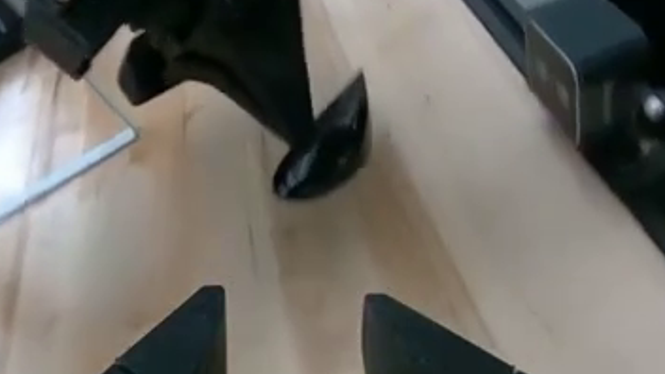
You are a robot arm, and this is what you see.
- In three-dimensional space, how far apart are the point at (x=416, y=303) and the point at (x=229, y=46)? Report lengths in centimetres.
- roughly 14.0 cm
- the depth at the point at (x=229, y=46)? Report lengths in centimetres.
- Around 27.8 cm.
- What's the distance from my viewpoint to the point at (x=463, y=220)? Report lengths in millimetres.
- I'd estimate 276 mm.
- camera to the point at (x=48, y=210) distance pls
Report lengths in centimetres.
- Depth: 41.2 cm.
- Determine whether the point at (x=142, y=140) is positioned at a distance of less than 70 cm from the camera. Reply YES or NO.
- YES.
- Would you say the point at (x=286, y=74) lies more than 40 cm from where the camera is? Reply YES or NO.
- NO.
